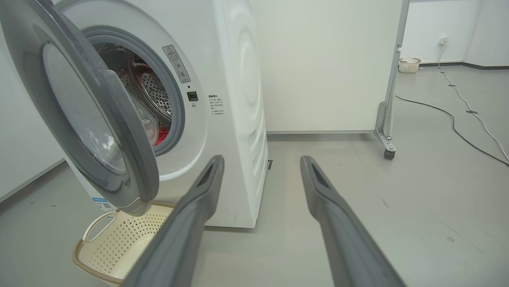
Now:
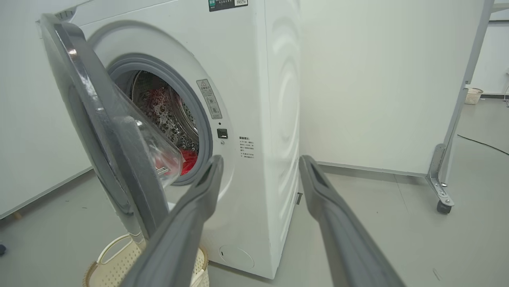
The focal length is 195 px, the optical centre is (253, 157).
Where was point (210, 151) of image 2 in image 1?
[182, 115]
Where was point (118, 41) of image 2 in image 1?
[80, 14]
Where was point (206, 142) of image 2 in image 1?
[178, 107]
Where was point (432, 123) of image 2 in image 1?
[374, 84]
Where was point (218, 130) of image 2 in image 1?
[188, 93]
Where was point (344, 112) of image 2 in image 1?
[301, 81]
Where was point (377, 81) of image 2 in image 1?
[326, 50]
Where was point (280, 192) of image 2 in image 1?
[251, 151]
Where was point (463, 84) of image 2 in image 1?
[396, 48]
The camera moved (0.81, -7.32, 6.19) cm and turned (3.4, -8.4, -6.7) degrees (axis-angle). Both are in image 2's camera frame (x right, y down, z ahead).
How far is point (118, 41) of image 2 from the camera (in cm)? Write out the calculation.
Same point in image 1: (80, 14)
Lens distortion: too large to triangulate
Depth by eye: about 36.7 cm
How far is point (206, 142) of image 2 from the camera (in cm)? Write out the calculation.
Same point in image 1: (178, 107)
Lens distortion: small
With the camera's turn undone = (178, 107) rotated by (-3.4, 8.4, 6.7) degrees = (215, 115)
Disparity in y = 115 - 142 = -27 px
Pixels from centre = 115 - 157 = -42 px
Depth = (focal length * move down - pixels from centre * move ahead) / disparity = (195 * (-7.32) - (-42) * 6.19) / (-27) = (-1427.4 - (-259.98)) / (-27) = -1167.42 / (-27) = 43.2 cm
